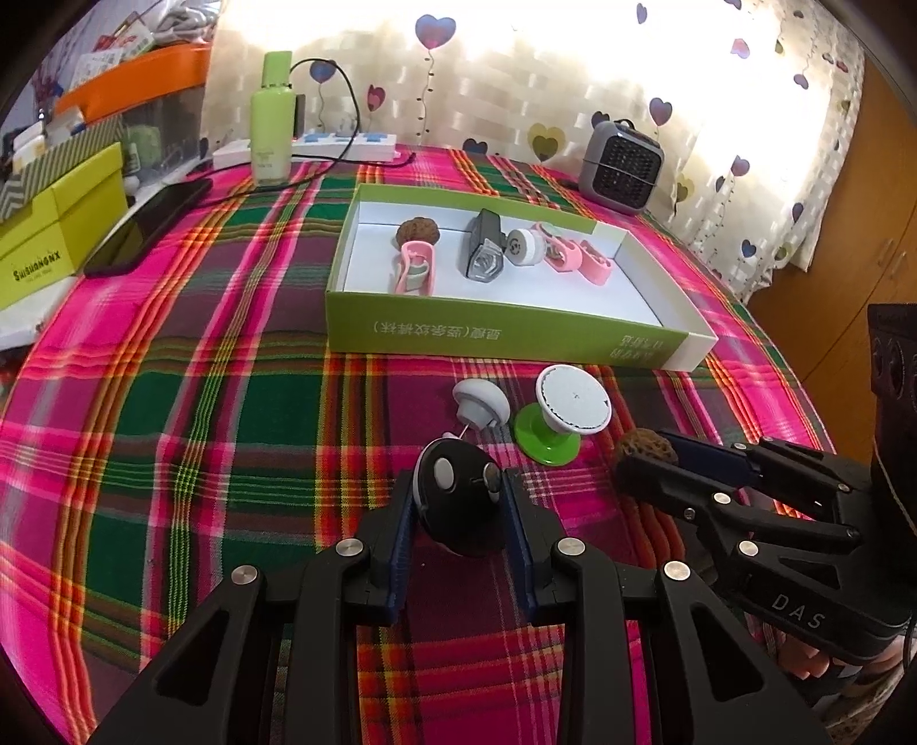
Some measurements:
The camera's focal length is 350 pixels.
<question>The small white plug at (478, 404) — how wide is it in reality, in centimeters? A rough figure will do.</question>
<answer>It's about 2 centimeters across.</answer>
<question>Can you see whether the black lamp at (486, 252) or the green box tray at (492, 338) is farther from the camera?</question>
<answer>The black lamp is farther.</answer>
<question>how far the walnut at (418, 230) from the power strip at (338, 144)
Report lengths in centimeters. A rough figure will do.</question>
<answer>Close to 27 centimeters.</answer>
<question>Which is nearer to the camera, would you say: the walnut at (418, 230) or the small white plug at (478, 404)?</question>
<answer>The small white plug is closest.</answer>
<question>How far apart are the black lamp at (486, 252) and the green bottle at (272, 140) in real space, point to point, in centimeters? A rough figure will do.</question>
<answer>Looks like 27 centimeters.</answer>
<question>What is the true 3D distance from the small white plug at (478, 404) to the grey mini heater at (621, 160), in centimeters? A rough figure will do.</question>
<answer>~46 centimeters</answer>
